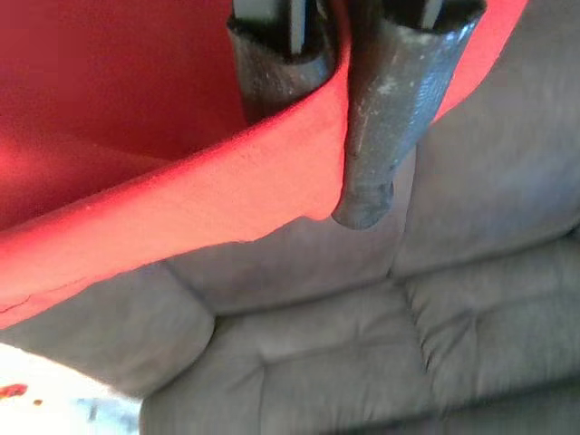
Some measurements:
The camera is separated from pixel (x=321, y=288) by eighty-six centimetres.
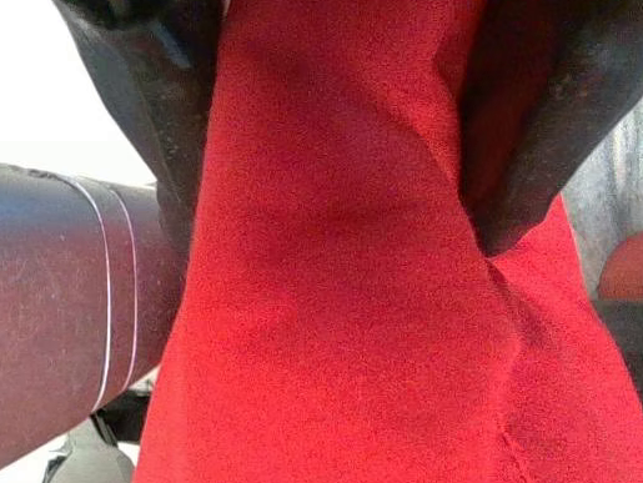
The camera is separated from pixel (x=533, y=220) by eight centimetres.
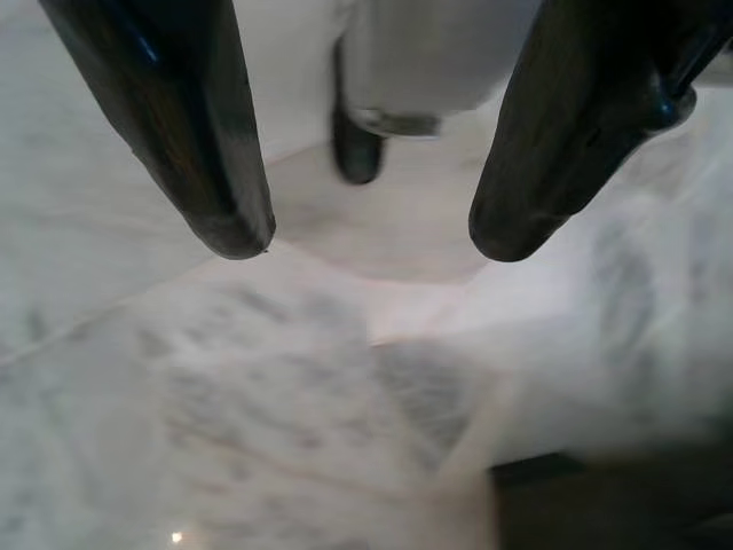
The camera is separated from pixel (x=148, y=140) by six centimetres.
